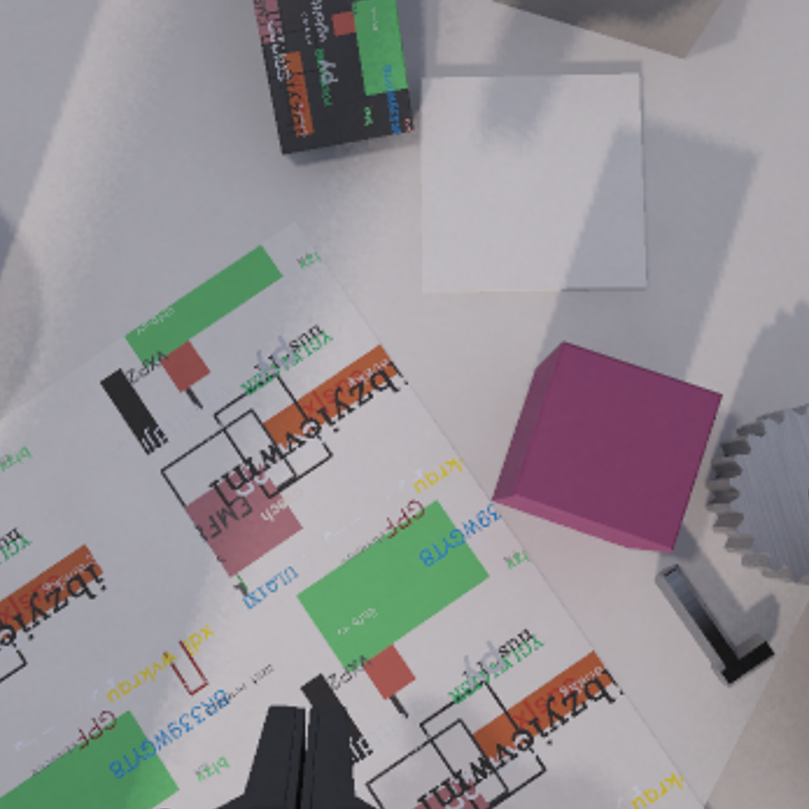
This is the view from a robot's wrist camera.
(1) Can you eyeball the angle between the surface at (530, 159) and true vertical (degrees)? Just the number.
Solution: 90
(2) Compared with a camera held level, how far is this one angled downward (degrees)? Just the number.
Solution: 82
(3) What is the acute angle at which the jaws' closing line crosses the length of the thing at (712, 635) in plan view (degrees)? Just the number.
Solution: 56
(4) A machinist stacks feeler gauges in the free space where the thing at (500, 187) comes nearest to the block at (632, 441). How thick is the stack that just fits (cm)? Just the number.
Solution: 2.6
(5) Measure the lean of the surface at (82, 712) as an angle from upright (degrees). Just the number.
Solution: 90
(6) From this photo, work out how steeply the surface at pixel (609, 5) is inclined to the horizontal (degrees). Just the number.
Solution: 90
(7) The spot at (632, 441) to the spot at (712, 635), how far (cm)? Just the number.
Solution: 7.5
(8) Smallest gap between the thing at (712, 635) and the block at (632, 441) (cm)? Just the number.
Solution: 1.2
